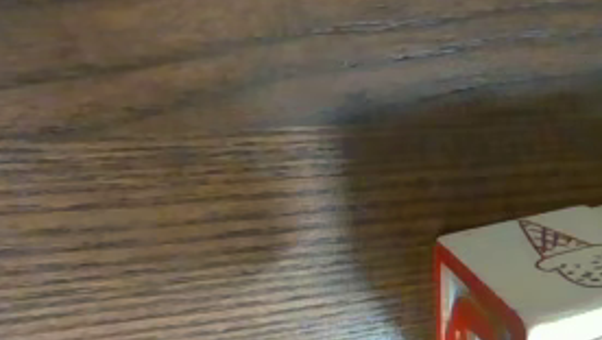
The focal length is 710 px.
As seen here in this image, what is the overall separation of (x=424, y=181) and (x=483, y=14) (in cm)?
2.9

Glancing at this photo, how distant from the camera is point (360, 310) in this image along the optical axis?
0.390 ft

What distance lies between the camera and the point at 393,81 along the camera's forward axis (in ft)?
0.35

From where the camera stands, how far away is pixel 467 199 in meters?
0.12

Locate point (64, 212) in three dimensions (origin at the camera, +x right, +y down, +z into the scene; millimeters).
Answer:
(-31, 6, 102)

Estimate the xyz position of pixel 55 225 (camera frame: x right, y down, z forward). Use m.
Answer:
(-0.032, 0.007, 0.102)

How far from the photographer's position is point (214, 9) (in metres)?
0.10

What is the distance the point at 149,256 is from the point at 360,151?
3.4cm

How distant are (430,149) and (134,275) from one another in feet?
0.16

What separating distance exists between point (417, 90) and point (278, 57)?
0.02 m

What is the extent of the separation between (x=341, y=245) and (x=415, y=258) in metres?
0.01

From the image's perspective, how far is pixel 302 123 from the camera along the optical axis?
0.349 feet

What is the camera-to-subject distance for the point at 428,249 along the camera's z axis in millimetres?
119

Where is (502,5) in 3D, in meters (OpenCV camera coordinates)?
(0.032, -0.026, 0.108)

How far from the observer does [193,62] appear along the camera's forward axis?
100mm

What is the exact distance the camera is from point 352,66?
0.10m

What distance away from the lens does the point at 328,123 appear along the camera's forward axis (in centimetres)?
10.7

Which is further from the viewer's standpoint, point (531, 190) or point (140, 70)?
point (531, 190)

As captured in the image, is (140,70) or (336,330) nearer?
(140,70)

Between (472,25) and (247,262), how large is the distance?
1.98 inches
